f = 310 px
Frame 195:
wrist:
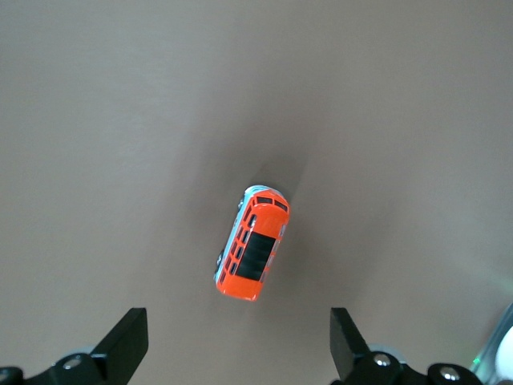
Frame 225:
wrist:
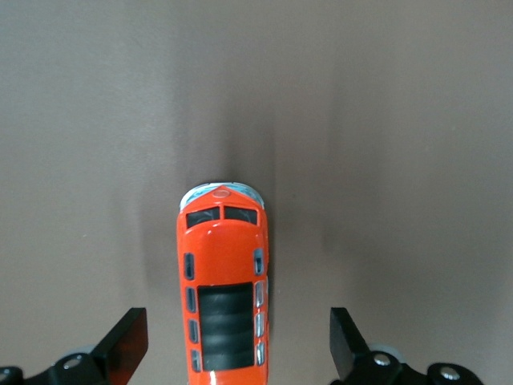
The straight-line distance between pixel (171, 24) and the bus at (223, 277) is 14.1 centimetres.
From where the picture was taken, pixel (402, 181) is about 21.0 centimetres away.
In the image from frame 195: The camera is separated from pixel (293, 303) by 40.6 centimetres.
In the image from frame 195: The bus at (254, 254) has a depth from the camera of 32.4 centimetres.
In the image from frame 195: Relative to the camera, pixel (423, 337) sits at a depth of 46.4 centimetres.
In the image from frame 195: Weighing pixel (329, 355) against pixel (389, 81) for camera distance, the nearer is pixel (389, 81).
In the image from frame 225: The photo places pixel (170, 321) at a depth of 21.0 centimetres.
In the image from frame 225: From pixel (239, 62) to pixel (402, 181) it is 13.1 centimetres.
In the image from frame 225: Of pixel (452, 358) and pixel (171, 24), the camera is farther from pixel (452, 358).
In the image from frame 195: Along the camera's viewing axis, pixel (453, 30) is 37.1 centimetres out.
